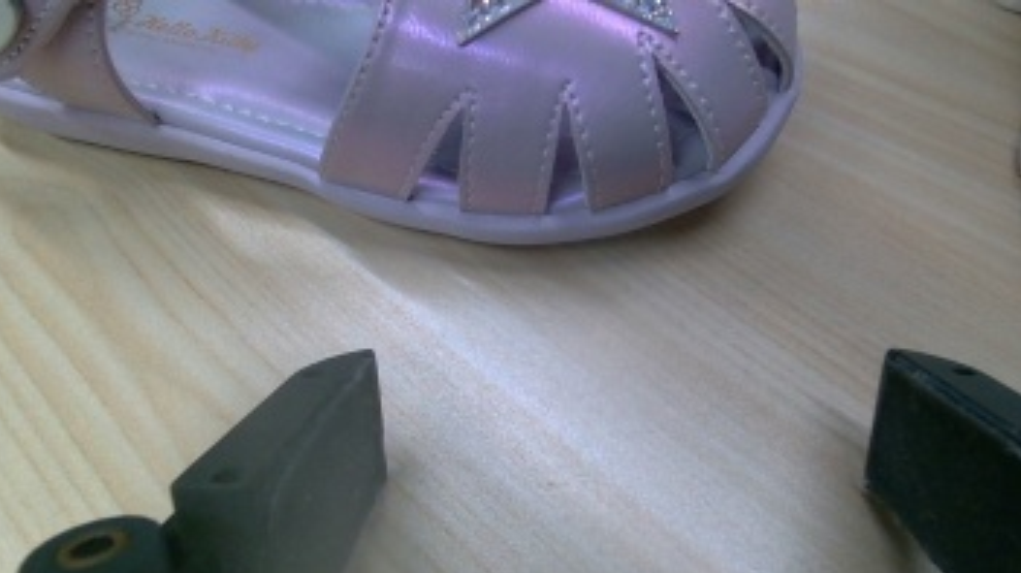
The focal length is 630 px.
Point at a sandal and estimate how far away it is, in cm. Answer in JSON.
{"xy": [487, 120], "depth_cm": 10.4}
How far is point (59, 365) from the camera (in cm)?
11.4
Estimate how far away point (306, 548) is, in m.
0.067
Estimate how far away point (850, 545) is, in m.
0.097
